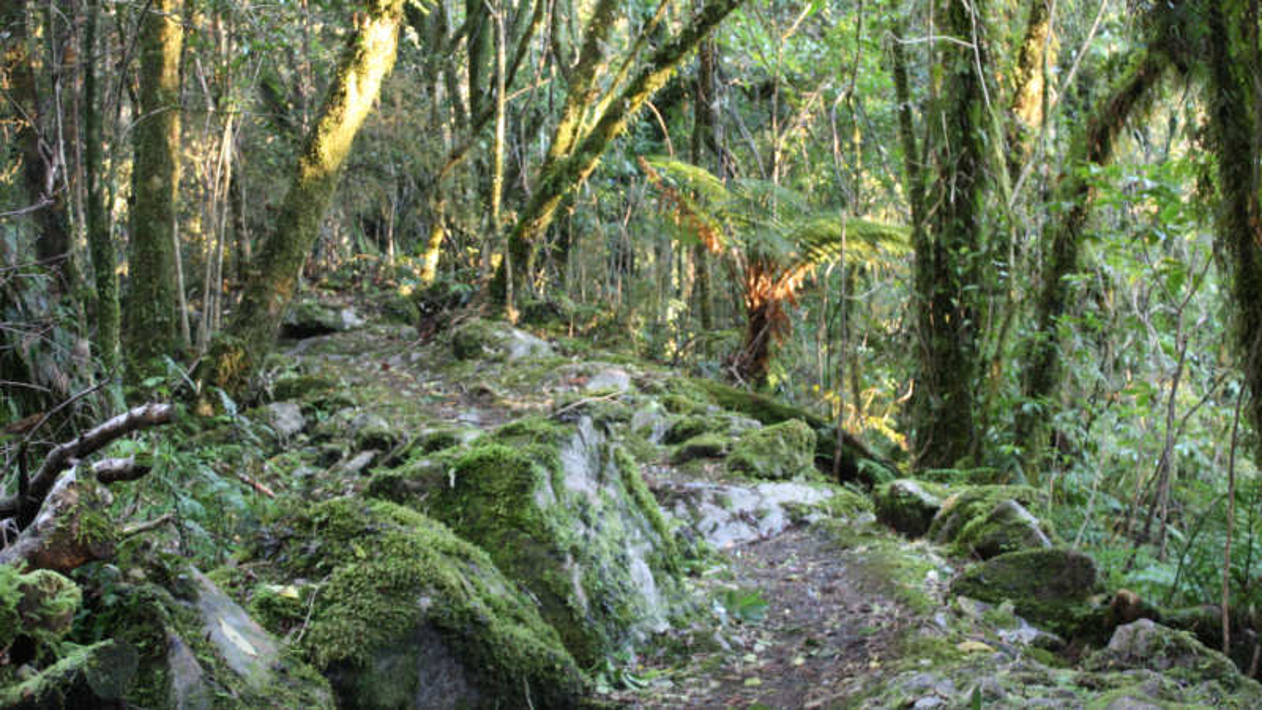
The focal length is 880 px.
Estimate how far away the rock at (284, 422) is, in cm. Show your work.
Edges: (266, 420), (306, 420)
True span: about 28.2 cm
Apparent span = 306 - 266 = 40 px
Depth = focal length * true span / apparent span = 880 * 28.2 / 40 = 620.4 cm
